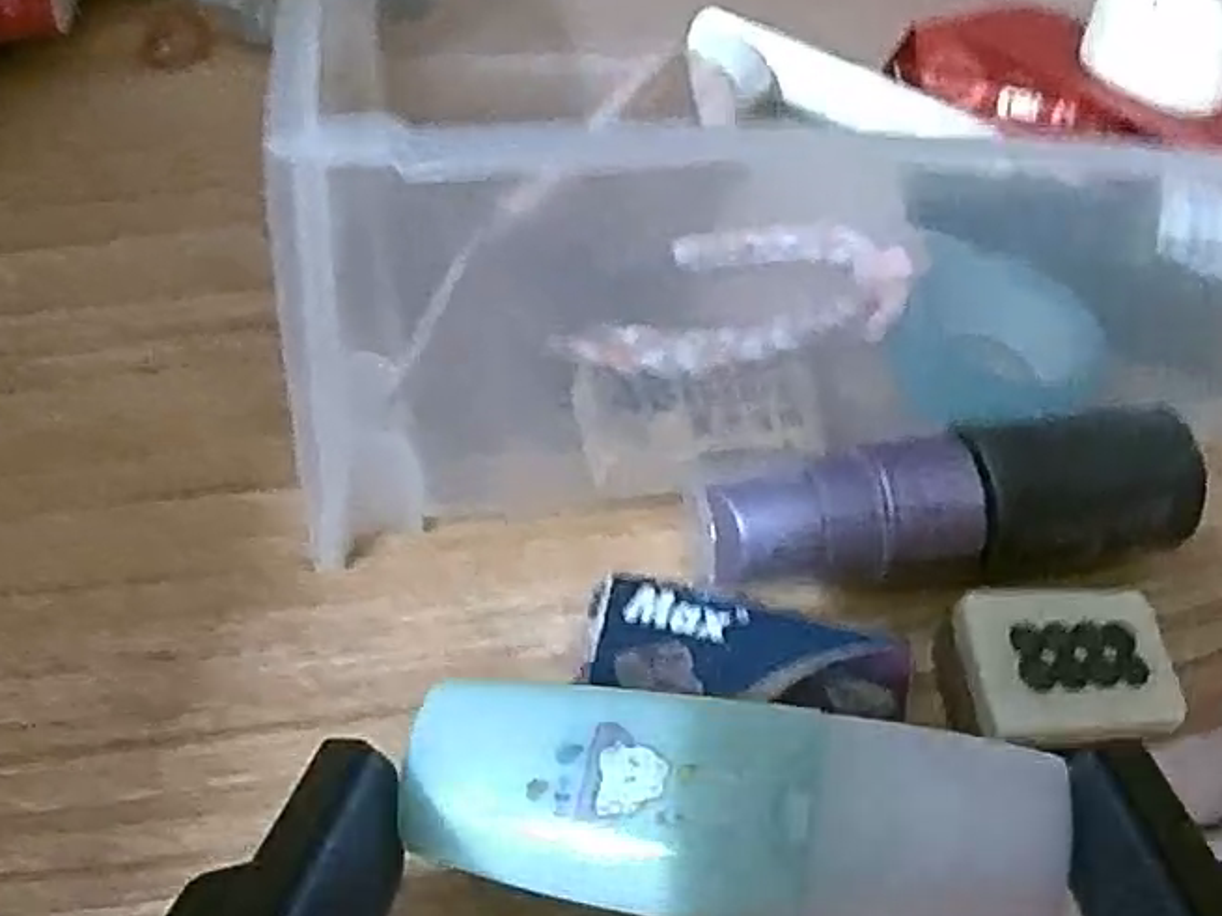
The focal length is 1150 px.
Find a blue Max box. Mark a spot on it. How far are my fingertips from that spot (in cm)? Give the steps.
Where the fingertips would meet: at (734, 766), depth ≈ 13.1 cm
Blue Max box: at (739, 652), depth ≈ 16.7 cm
Forward = object depth − fingertip depth = 16.7 − 13.1 = 3.6 cm
Right of the fingertips ≈ 0.1 cm
Down from the fingertips ≈ -0.8 cm
Total distance = √(forward² + right² + down²) = √(3.6² + 0.1² + (-0.8)²) = 3.7 cm
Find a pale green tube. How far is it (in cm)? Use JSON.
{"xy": [730, 823], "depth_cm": 11.1}
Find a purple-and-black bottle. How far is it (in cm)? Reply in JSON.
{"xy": [954, 497], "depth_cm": 17.7}
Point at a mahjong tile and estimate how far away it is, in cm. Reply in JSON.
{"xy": [1066, 665], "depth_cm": 16.6}
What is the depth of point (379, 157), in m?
0.12
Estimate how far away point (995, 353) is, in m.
0.18
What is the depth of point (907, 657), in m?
0.17
